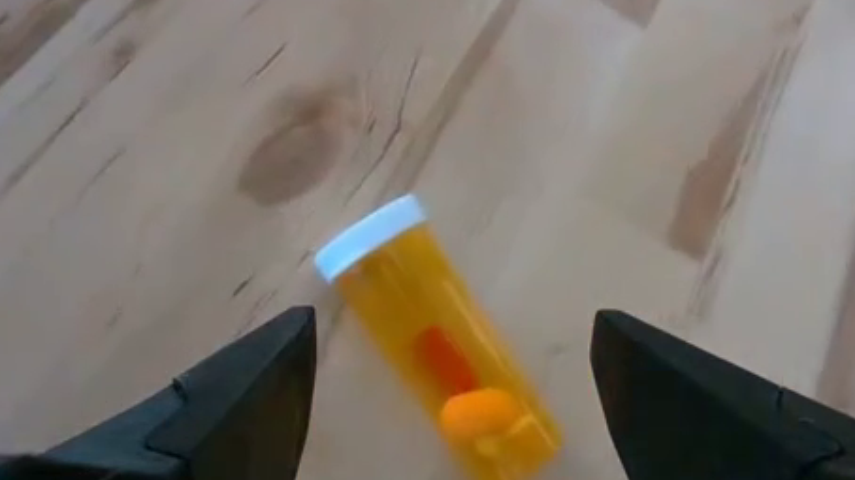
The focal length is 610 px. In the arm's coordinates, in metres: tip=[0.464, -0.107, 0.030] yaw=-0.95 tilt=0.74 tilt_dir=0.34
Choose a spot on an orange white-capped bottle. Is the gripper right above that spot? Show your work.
Orange white-capped bottle: pixel (388, 268)
Going straight down, the gripper lands at: (423, 364)
Gap right in the picture ≈ -0.010 m
Gap up in the picture ≈ 0.019 m
Picture right, in the arm's axes = (cos(yaw), sin(yaw)) = (cos(-0.95), sin(-0.95)) = (0.582, -0.813)
Picture up, in the arm's axes = (-sin(yaw), cos(yaw)) = (0.813, 0.582)
Move = gap right × picture right + gap up × picture up = -0.010 × (0.582, -0.813) + 0.019 × (0.813, 0.582) = (0.010, 0.019) m
Target = tip + move = (0.464, -0.107) + (0.010, 0.019) = (0.474, -0.088) m
Length of the move = √(0.010² + 0.019²) = 0.021 m
Lined up (within 0.02 m)? 0.021 ≥ 0.02, so no
